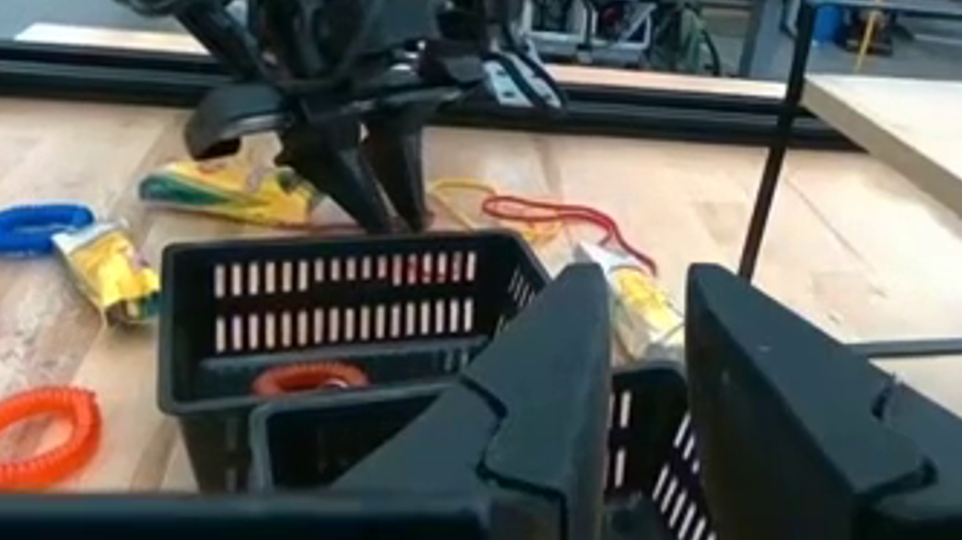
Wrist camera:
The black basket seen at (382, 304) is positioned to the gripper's left.
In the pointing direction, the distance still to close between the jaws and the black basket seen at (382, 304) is 0.273 metres.
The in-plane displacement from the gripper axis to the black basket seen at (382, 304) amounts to 0.087 metres to the left and 0.162 metres down.
